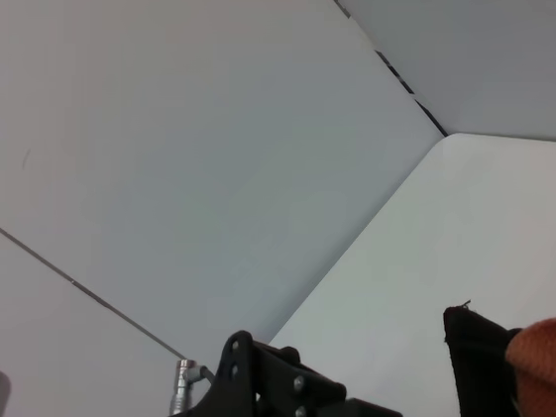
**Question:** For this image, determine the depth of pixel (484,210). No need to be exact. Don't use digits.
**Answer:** fifty-eight centimetres

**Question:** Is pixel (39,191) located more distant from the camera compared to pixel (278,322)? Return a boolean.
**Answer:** false

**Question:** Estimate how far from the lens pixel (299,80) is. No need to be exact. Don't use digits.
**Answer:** sixty-nine centimetres

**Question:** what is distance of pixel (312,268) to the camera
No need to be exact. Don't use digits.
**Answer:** seventy-four centimetres

